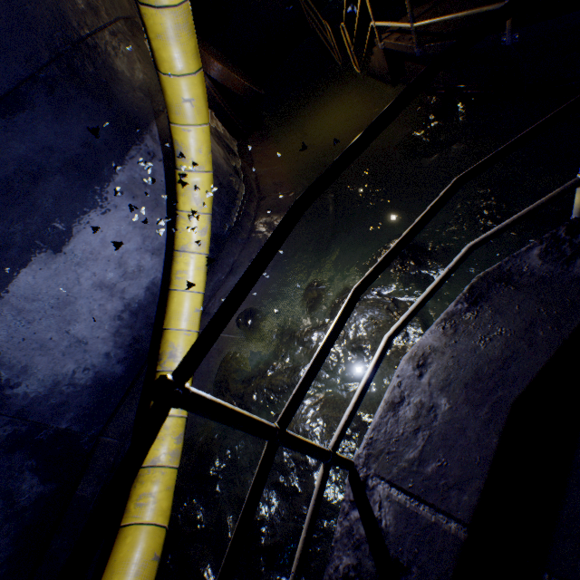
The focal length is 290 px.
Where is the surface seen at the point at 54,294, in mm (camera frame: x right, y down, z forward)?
(-2390, 41, 2947)

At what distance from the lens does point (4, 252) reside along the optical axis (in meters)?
2.63

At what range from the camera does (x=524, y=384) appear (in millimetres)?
1354

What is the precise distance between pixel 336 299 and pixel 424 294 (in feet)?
5.55

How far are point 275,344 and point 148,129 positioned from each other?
9.82 feet

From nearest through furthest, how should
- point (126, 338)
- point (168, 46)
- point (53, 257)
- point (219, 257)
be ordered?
point (168, 46) < point (53, 257) < point (126, 338) < point (219, 257)

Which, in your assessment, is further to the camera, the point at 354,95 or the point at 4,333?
the point at 354,95

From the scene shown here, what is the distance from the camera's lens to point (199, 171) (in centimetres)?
321

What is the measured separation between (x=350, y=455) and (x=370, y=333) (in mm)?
1015

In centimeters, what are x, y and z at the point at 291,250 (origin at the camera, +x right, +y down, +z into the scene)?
(2, -58, 429)

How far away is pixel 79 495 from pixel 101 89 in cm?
424

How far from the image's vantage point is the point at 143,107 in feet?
11.4

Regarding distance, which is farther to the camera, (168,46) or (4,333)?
(4,333)

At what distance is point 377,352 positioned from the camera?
1524mm

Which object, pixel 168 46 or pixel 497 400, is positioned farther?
pixel 168 46

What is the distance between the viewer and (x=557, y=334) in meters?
1.39

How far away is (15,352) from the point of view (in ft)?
9.02

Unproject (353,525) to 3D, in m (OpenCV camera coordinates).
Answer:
(0.31, 1.13, 1.39)

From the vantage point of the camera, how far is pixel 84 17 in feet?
9.61

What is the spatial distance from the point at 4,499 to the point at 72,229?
8.44ft

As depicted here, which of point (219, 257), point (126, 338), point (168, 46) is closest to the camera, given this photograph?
point (168, 46)

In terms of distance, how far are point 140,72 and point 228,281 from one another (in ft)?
9.14

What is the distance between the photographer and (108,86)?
3.09 m
